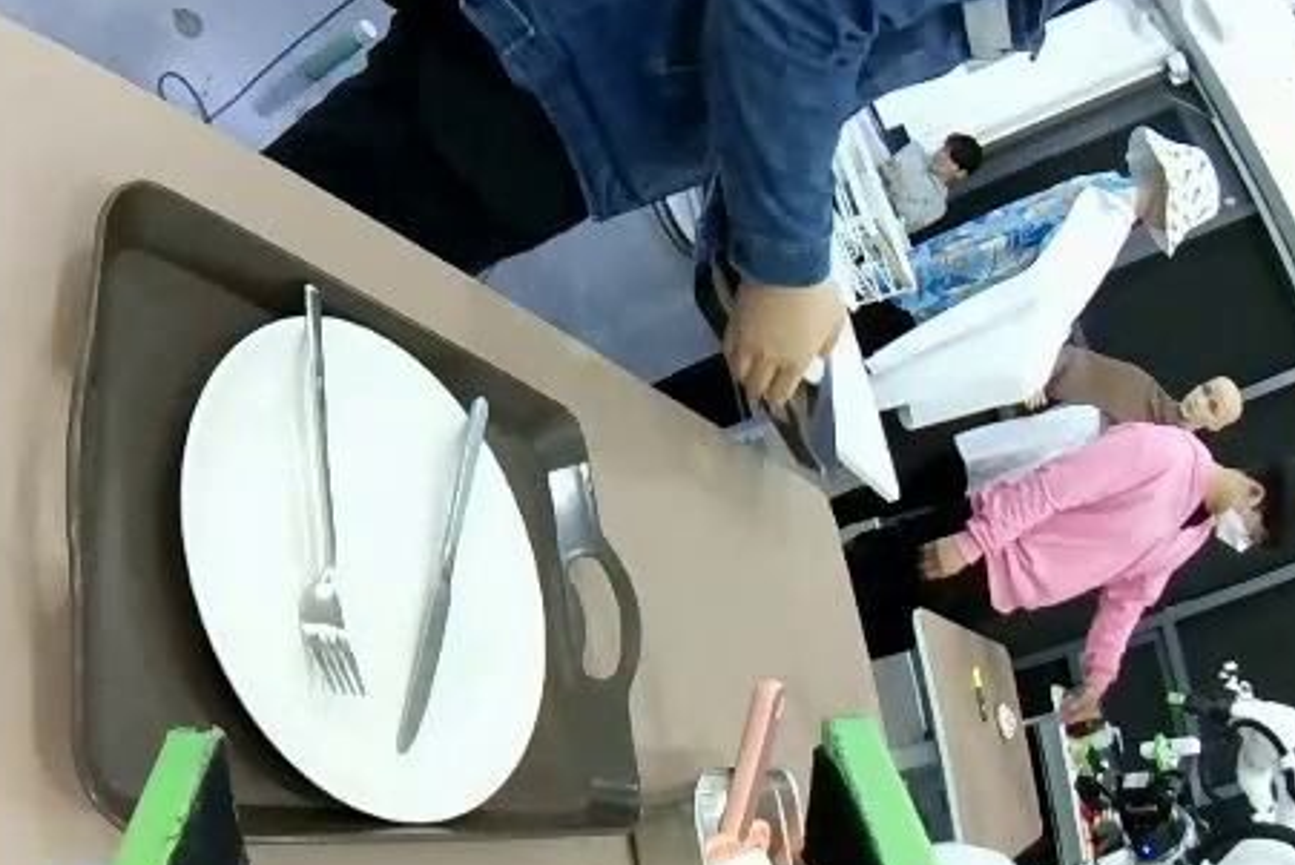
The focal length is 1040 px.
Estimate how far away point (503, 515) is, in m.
0.603
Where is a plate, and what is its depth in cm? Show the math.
Position in the image: (377, 530)
Edges: (264, 326), (459, 814)
Size in pixels = √((459 - 264)² + (814 - 326)²) = 526 px
Physical size ≈ 25.1 cm
Depth = focal length × physical size / size in pixels = 1040 × 25.1 / 526 = 49.6 cm
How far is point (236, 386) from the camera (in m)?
0.459
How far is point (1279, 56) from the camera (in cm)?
354.2
